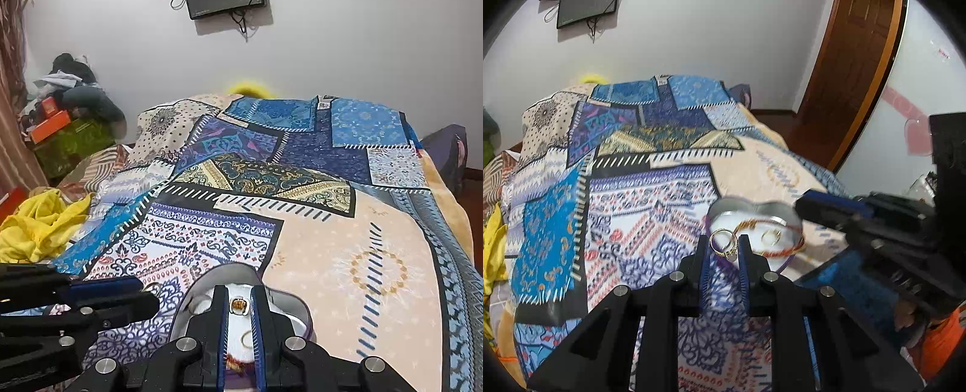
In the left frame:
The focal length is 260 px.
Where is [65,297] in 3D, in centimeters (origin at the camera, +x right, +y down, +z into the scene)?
(-10.9, 5.9, 12.2)

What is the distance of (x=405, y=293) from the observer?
0.170 m

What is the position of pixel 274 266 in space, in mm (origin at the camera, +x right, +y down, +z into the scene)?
(31, 65, 233)

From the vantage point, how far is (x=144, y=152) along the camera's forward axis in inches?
24.44

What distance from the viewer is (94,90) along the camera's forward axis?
141.2 cm

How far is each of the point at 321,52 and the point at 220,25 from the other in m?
0.540

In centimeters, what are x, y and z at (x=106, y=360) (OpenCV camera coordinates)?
(-4.1, 4.8, 5.8)

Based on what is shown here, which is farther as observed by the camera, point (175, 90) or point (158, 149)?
point (175, 90)

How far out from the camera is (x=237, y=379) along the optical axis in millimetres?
131

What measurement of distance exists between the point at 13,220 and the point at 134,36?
133.0cm

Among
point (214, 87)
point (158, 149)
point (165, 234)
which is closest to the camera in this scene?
point (165, 234)

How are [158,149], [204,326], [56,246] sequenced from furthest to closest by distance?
[158,149] > [56,246] > [204,326]

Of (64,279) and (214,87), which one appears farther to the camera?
(214,87)

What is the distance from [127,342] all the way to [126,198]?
1.326 feet

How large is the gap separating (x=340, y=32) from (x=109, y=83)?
146.8 cm

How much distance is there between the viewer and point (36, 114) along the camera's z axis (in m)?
1.222

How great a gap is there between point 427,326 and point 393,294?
4.2 cm

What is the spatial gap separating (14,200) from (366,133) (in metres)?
1.521

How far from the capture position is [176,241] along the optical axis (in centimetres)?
27.6

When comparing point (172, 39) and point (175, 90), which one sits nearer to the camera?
point (172, 39)

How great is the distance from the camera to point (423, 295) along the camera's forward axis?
16.3 cm

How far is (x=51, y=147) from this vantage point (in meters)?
1.325

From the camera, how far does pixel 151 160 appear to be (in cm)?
58.7
